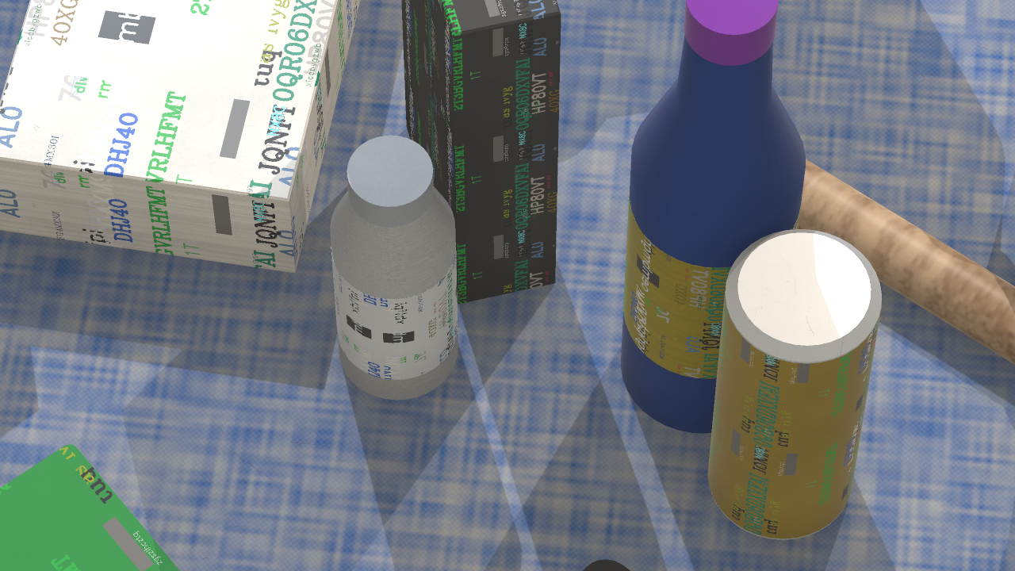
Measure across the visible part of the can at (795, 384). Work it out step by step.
Actual size ≈ 5.2 cm
Endpoints: (717, 377), (867, 392)
Apparent size = √((867 − 717)² + (392 − 377)²) = 151 px
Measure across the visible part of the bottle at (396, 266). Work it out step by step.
Actual size ≈ 4.4 cm
Endpoints: (333, 270), (456, 264)
Apparent size = √((456 − 333)² + (270 − 264)²) = 123 px
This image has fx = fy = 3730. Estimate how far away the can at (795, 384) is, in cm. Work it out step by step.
Distance from the camera = focal length × actual size / apparent size = 3730 × 5.2 / 151 = 128.5 cm
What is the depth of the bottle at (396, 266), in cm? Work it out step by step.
Distance from the camera = focal length × actual size / apparent size = 3730 × 4.4 / 123 = 133.4 cm
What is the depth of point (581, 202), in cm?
143.7
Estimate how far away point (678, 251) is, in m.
1.282
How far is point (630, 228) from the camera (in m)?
1.308
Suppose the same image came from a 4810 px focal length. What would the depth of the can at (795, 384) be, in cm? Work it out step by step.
Distance from the camera = focal length × actual size / apparent size = 4810 × 5.2 / 151 = 165.6 cm
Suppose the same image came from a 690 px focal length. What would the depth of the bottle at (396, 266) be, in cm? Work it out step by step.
Distance from the camera = focal length × actual size / apparent size = 690 × 4.4 / 123 = 24.7 cm
